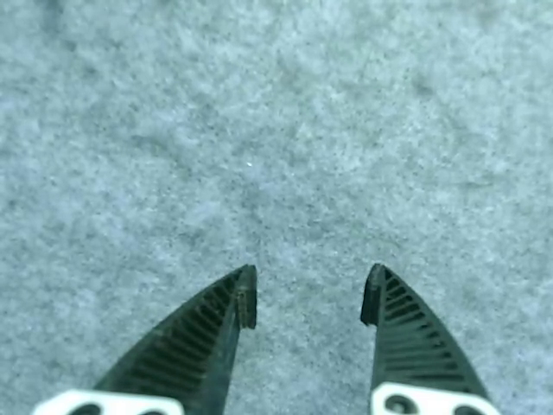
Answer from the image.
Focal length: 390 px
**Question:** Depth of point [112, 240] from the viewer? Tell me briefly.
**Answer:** 5.2 inches, roughly.

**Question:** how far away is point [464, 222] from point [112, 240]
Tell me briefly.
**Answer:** About 4.8 inches.

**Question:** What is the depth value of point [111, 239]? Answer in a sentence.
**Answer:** The depth is 5.2 inches.

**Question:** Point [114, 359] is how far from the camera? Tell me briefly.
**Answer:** 5.2 inches from the camera.

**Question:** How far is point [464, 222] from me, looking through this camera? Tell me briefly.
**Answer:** Roughly 5.5 inches.

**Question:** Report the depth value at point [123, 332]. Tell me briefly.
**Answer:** Maybe 5.2 inches.

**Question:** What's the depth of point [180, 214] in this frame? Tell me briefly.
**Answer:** Approximately 5.2 inches.

